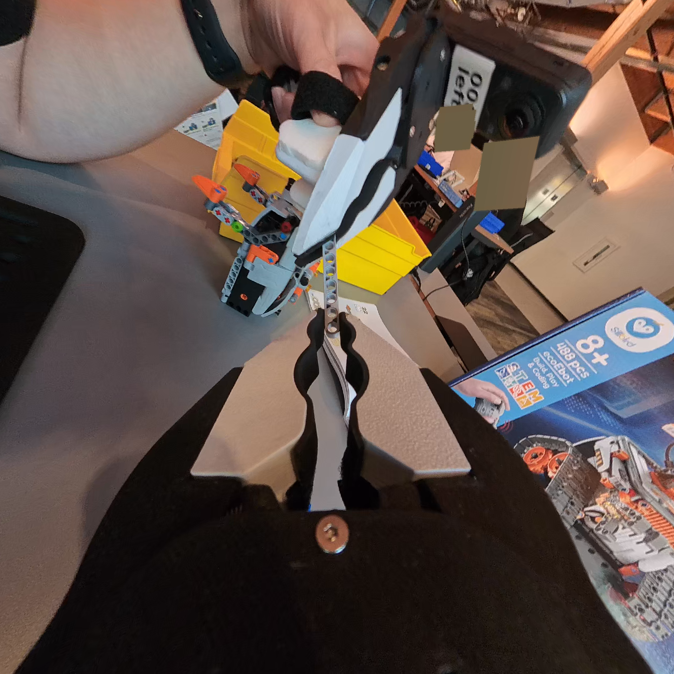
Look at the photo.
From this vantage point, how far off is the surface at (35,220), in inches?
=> about 8.1 in
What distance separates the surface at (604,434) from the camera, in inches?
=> about 10.0 in
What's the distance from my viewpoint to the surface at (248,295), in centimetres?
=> about 26.8 cm
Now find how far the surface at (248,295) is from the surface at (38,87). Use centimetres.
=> about 20.5 cm
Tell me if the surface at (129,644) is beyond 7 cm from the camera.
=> no
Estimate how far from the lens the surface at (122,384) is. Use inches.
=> about 7.3 in
